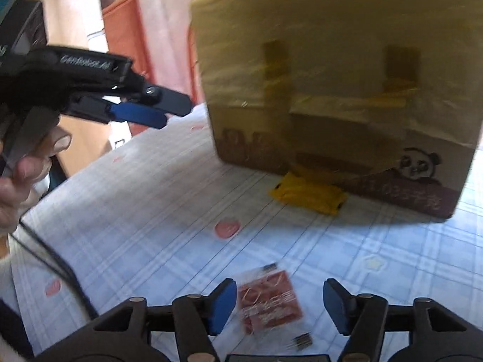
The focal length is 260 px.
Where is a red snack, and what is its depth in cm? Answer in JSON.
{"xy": [267, 302], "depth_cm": 18.3}
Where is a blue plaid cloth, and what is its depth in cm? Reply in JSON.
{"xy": [134, 221], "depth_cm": 27.4}
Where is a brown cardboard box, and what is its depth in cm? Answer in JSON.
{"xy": [359, 88], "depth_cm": 19.6}
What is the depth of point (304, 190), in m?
0.268
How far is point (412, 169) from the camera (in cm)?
21.8
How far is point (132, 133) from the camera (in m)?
0.822
